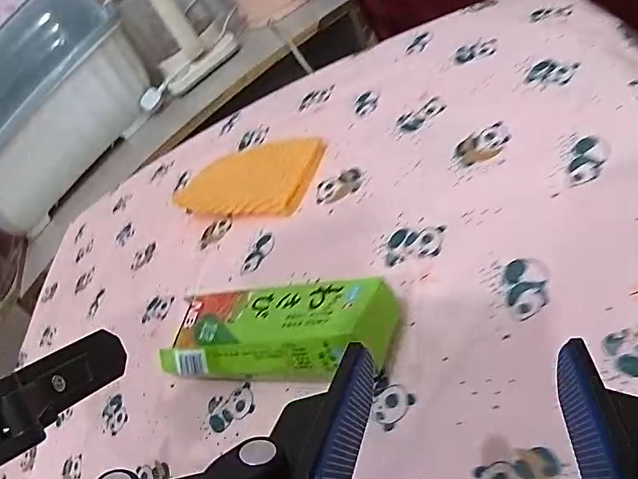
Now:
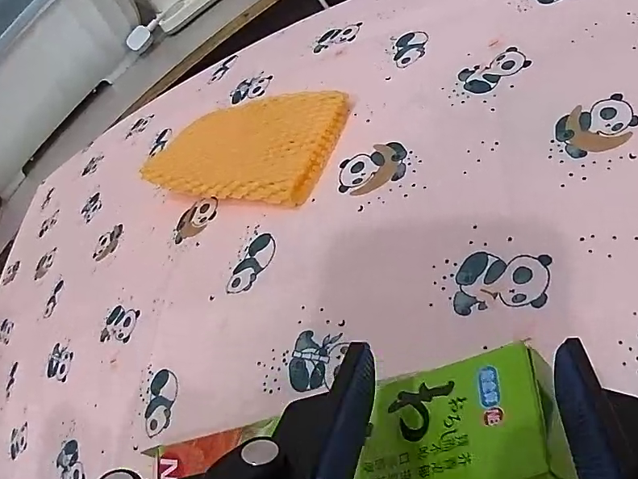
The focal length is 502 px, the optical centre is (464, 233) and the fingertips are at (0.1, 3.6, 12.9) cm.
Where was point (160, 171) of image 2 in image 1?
[185, 201]
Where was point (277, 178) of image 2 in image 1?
[274, 197]
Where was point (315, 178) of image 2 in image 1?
[301, 196]
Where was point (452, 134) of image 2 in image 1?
[391, 160]
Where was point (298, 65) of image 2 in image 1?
[288, 119]
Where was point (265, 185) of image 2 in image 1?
[266, 202]
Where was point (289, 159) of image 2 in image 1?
[283, 184]
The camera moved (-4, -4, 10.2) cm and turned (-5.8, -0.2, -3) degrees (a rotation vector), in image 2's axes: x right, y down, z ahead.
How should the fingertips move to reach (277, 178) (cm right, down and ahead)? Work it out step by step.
Same point in image 1: (274, 197)
Lens distortion: small
Corrected for the turn = (274, 197) rotated by (5.8, 0.2, 3) degrees = (277, 135)
Shift in y = 135 − 178 = -43 px
Pixels from centre = 135 − 233 = -98 px
Depth = (focal length × move down − pixels from centre × move ahead) / shift = (502 × (-4) − (-98) × 10.2) / (-43) = (-2008 − (-999.6)) / (-43) = -1008.4 / (-43) = 23.5 cm
Right of the camera ≈ -9.3 cm
Down from the camera ≈ -2.7 cm
From the fingertips = (right, down, depth) − fingertips = (-9.3, -2.7, 23.5) − (0.1, 3.6, 12.9) = (-9.4, -6.3, 10.6) cm
Between the fingers? no
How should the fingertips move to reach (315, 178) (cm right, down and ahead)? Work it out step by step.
Same point in image 1: (301, 196)
Lens distortion: small
Corrected for the turn = (301, 196) rotated by (5.8, 0.2, 3) degrees = (304, 136)
Shift in y = 136 − 178 = -42 px
Pixels from centre = 136 − 233 = -97 px
Depth = (focal length × move down − pixels from centre × move ahead) / shift = (502 × (-4) − (-97) × 10.2) / (-42) = (-2008 − (-989.4)) / (-42) = -1018.6 / (-42) = 24.3 cm
Right of the camera ≈ -7.5 cm
Down from the camera ≈ -2.8 cm
From the fingertips = (right, down, depth) − fingertips = (-7.5, -2.8, 24.3) − (0.1, 3.6, 12.9) = (-7.6, -6.4, 11.4) cm
Between the fingers? no
